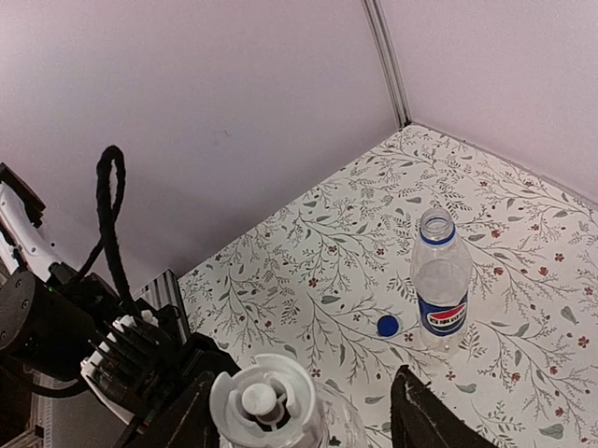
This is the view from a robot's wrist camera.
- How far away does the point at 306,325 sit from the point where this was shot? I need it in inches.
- 19.1in
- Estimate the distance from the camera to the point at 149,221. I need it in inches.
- 25.6in
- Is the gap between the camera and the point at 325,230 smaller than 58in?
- yes
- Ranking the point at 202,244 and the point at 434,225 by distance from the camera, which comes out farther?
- the point at 202,244
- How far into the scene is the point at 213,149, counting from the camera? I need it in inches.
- 25.5in
